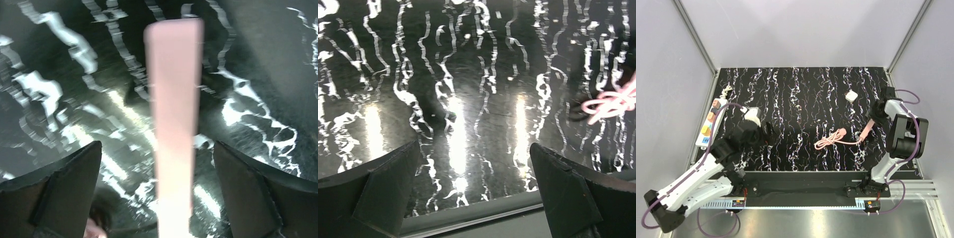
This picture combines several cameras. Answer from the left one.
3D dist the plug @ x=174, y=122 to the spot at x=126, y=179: 11.5 cm.
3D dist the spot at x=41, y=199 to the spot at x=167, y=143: 8.5 cm.
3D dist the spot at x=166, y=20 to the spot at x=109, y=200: 19.7 cm.
